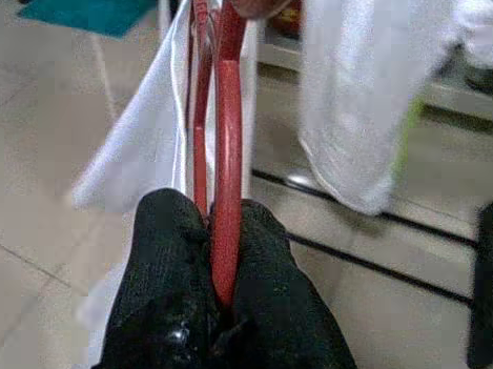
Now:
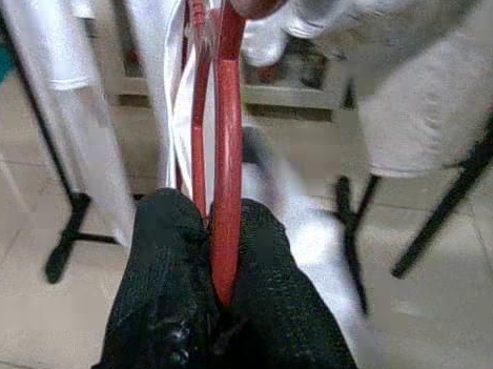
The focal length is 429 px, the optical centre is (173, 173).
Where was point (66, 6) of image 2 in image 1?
out of view
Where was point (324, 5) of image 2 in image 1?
out of view
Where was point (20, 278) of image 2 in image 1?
[123, 226]
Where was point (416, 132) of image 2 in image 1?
out of view
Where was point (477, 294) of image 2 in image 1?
out of view
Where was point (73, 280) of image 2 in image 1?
hidden
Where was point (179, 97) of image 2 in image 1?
moved
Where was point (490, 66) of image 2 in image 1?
out of view
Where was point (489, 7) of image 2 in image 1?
out of view
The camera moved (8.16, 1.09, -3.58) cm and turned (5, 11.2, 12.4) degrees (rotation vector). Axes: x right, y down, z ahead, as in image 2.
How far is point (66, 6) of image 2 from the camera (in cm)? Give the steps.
In image 1: out of view, so can't triangulate
Depth by eye ≈ 52.1 cm
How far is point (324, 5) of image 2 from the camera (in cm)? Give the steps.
In image 1: out of view, so can't triangulate
Depth by eye ≈ 56.2 cm
